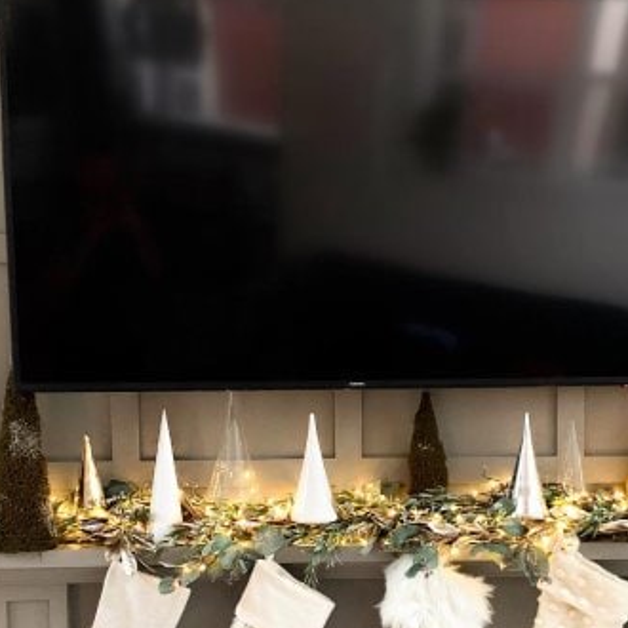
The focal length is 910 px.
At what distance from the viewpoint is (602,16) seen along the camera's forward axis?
181 centimetres

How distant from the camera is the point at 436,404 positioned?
78.7 inches

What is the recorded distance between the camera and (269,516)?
1870 millimetres

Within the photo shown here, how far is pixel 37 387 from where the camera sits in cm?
182

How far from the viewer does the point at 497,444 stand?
2000 mm

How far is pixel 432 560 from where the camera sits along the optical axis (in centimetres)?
176

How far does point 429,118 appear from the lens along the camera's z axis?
5.95 feet

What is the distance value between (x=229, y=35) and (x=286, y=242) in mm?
416

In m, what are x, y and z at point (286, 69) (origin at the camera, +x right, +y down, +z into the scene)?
(-0.05, -0.48, 1.78)

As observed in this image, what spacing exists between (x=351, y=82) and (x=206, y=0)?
0.32 m

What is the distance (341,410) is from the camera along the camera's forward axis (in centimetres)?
198

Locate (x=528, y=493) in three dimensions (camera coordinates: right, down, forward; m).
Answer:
(0.43, 0.36, 1.83)

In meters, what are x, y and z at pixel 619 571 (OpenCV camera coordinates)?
(0.66, 0.56, 1.96)

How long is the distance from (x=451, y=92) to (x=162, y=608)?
3.96 feet

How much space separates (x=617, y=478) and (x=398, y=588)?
0.57m

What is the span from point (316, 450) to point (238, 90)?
73cm

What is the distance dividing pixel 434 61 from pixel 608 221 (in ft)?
1.59

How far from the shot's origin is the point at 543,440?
2.00 m
